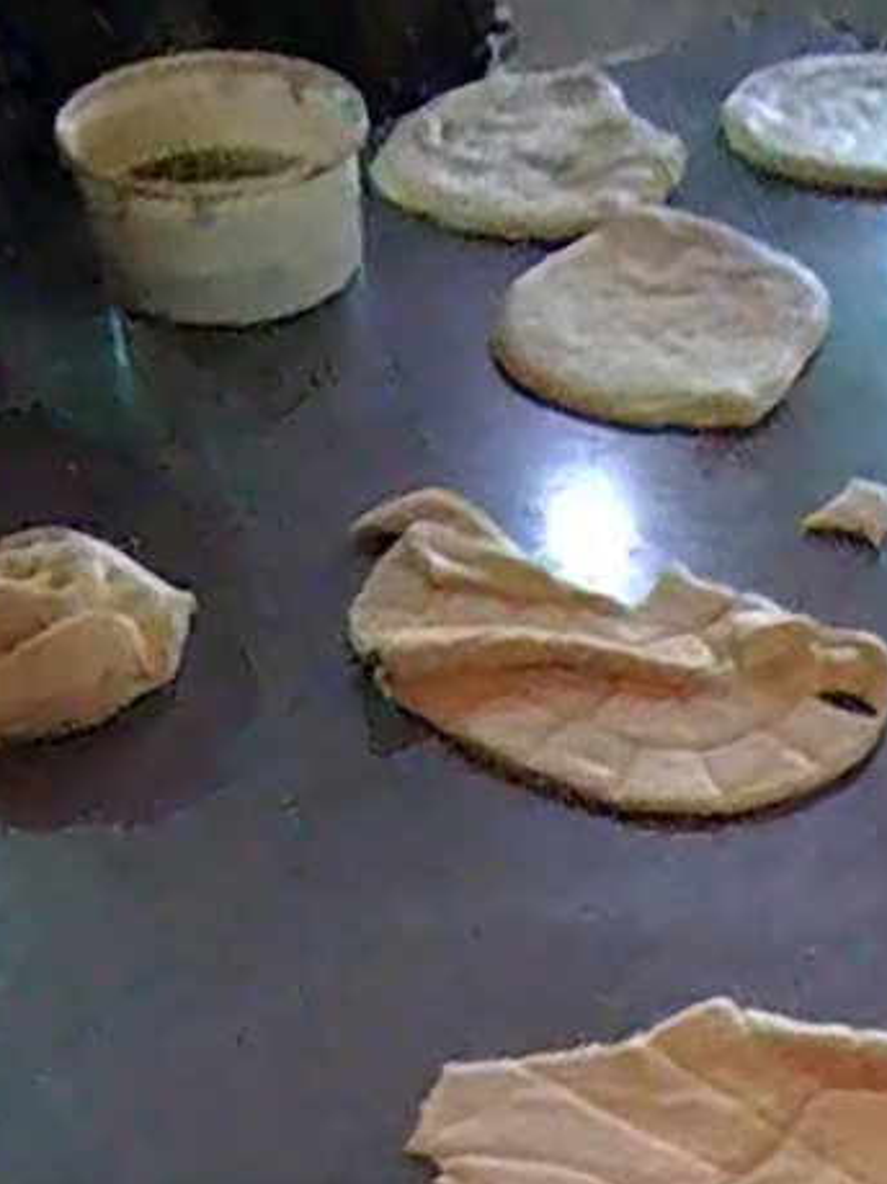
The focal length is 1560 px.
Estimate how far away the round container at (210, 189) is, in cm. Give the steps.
Endpoints: (53, 130), (370, 130)
Actual size: about 24.7 cm
Size in pixels = 370 - 53 = 317 px
Depth = focal length * actual size / size in pixels = 1560 * 24.7 / 317 = 121.6 cm
